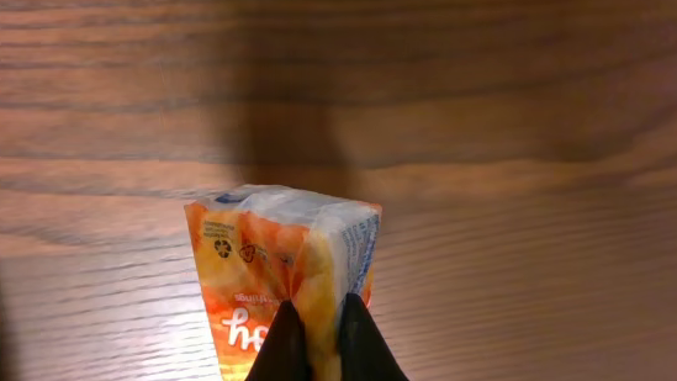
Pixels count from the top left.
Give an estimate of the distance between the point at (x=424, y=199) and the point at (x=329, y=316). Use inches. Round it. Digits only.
4
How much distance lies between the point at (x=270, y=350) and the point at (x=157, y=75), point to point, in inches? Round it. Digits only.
5
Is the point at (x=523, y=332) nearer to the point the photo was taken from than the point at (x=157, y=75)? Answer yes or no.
no
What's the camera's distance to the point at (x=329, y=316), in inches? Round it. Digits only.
3
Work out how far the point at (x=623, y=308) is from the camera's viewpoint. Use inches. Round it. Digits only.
8
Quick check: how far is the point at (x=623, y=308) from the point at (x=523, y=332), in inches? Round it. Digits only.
2
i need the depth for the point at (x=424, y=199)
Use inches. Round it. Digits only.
7
